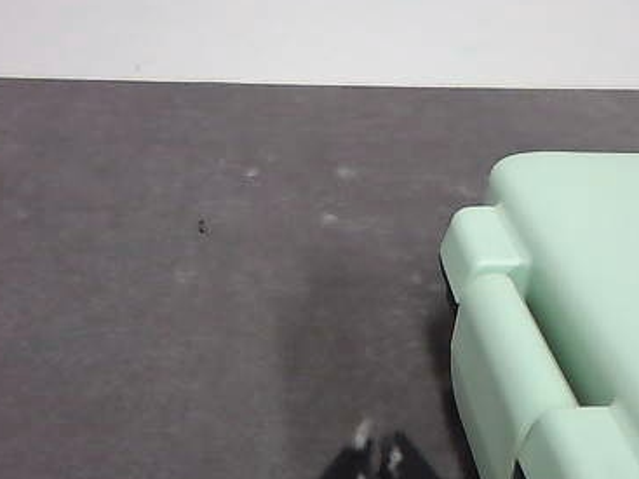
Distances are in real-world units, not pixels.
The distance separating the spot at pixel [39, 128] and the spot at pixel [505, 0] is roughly 398 millimeters.
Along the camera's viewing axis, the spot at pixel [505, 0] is 691 millimeters out.
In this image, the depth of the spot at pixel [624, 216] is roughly 291 millimeters.
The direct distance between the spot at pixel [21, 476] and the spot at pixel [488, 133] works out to 441 millimeters.
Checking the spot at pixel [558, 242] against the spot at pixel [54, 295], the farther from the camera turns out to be the spot at pixel [54, 295].
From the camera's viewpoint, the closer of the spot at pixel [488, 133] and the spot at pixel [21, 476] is the spot at pixel [21, 476].
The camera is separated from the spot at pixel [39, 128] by 598 millimeters.
